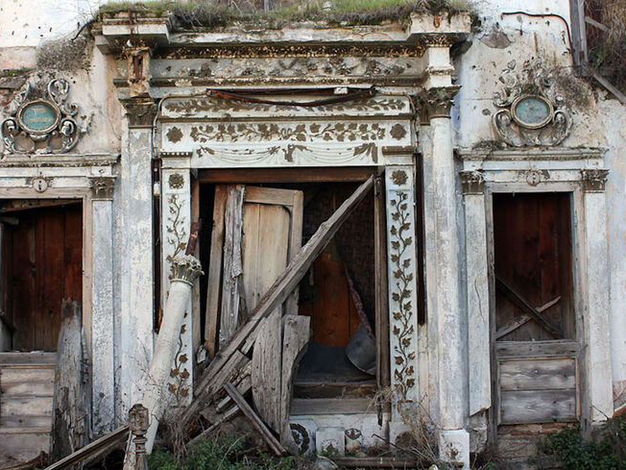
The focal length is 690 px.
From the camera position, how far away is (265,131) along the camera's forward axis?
6.70 meters

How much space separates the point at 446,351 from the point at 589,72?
318 cm

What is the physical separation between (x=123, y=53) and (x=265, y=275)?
2600 millimetres

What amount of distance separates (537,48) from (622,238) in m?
2.11

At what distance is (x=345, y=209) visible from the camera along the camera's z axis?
682 cm

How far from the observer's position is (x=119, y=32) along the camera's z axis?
6315 millimetres

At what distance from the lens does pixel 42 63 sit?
266 inches

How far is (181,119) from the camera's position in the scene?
6.63 m

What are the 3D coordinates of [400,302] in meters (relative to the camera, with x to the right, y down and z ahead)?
(0.85, 0.65, 6.68)

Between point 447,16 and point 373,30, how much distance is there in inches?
28.6

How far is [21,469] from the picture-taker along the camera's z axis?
588 cm

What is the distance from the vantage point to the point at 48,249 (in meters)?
7.14

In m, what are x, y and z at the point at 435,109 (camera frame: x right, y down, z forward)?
(1.18, -1.21, 6.66)

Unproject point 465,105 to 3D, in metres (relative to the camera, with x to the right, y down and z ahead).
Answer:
(1.52, -1.30, 6.94)

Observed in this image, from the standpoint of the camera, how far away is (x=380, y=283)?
6.92 metres

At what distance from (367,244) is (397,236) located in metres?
0.91

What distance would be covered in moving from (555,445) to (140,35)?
5578 millimetres

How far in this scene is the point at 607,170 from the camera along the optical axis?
273 inches
